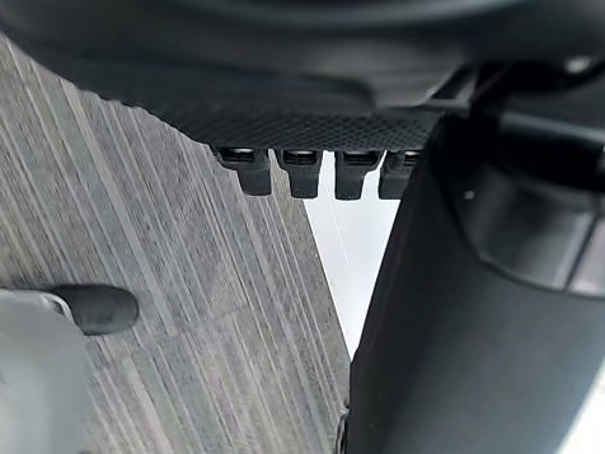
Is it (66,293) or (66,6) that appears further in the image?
(66,293)

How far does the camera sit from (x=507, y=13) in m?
0.04

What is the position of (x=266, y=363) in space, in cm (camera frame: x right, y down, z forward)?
(-6.0, 23.0, 62.8)

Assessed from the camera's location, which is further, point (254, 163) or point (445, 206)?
point (254, 163)

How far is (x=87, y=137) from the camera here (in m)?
0.53

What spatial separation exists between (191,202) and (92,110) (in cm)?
16.5

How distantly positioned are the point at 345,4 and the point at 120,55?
0.088ft

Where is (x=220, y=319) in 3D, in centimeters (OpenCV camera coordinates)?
(-12.7, 14.7, 60.0)

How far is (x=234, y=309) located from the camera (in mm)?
610

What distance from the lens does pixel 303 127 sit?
3.27 inches

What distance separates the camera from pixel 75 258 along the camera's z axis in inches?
20.56

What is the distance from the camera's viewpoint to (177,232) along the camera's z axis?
577 mm

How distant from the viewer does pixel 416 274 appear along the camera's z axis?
0.139 feet

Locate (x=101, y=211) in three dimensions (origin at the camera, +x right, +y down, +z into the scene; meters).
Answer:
(-0.265, -0.018, 0.536)

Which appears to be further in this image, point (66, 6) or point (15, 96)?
point (15, 96)

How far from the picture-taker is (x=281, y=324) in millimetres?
643

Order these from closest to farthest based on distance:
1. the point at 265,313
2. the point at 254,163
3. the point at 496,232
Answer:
the point at 496,232 → the point at 254,163 → the point at 265,313

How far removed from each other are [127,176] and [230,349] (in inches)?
11.59

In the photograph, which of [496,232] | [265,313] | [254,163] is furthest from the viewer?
[265,313]

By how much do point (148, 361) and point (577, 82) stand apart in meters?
0.60

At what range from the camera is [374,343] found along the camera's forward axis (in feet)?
0.16

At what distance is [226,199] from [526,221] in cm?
59.4

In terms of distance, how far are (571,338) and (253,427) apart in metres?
0.67
